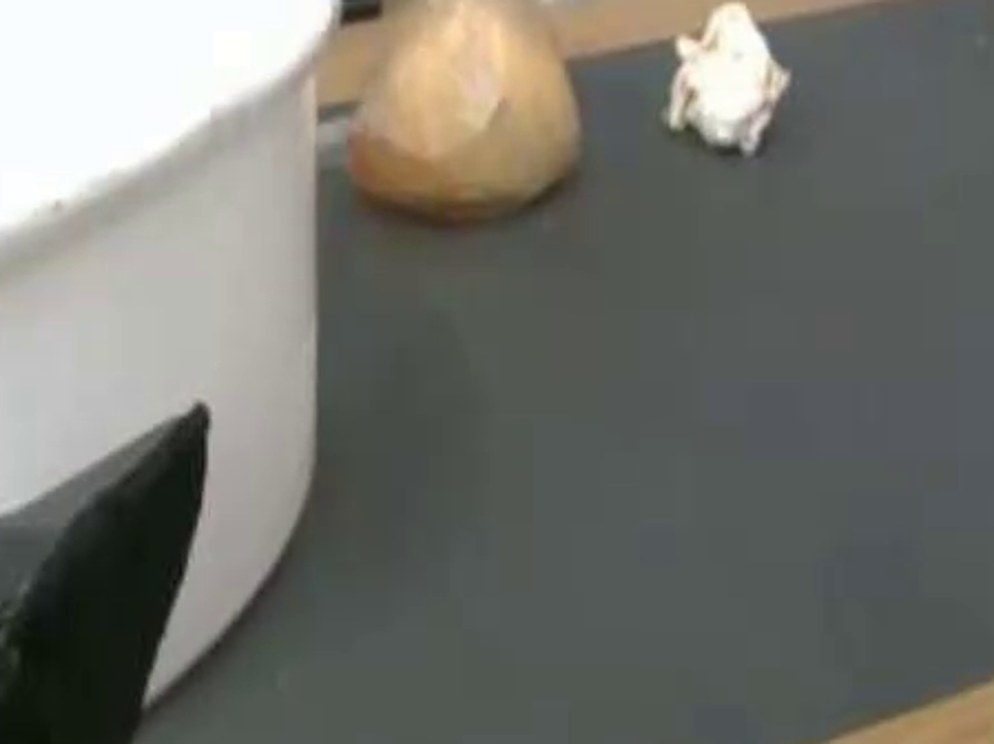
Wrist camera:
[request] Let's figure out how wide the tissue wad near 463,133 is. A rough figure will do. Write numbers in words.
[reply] three inches
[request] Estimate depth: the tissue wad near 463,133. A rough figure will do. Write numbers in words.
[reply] fifteen inches
